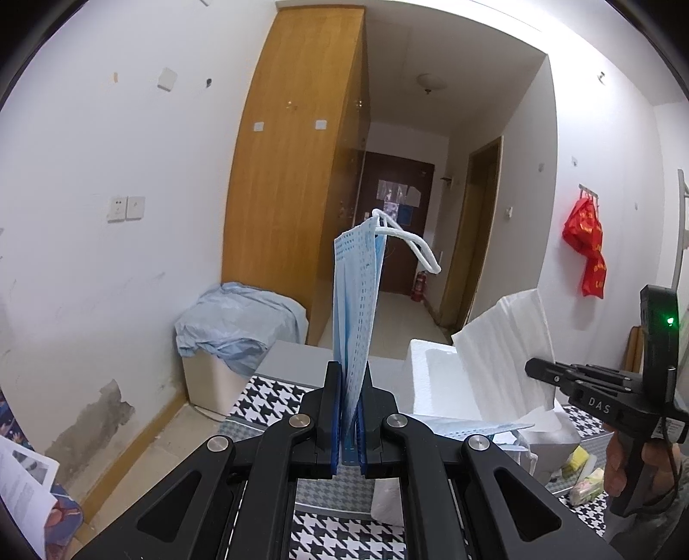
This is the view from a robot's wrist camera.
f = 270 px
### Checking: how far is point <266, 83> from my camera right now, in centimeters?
112.5

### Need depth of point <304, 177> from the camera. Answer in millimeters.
1296

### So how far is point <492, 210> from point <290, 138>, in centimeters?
169.5

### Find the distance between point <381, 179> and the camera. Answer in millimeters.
3585

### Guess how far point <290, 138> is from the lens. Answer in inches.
48.6

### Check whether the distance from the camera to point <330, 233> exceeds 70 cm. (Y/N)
Y.

